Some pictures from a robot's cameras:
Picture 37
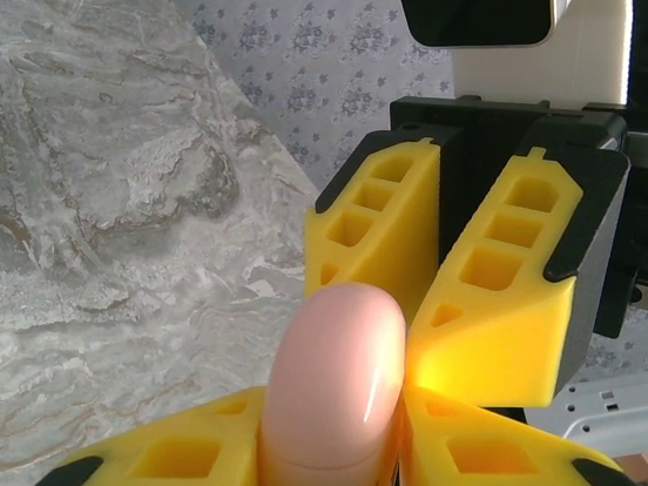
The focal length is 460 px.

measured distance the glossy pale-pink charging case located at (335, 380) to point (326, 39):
657 mm
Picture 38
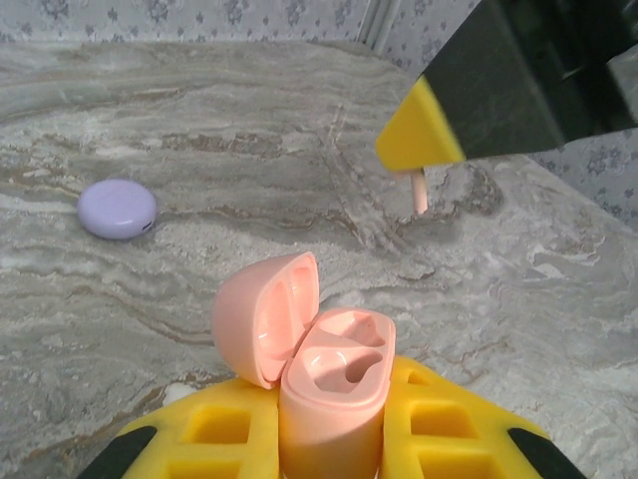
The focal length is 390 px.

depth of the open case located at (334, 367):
81 mm
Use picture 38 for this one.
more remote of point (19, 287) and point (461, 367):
Point (461, 367)
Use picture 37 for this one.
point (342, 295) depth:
79 mm
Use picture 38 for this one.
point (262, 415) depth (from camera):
66 mm
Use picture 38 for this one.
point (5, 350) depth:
199 mm
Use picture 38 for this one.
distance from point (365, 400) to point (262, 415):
18 mm
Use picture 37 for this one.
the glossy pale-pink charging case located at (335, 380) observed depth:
69 mm
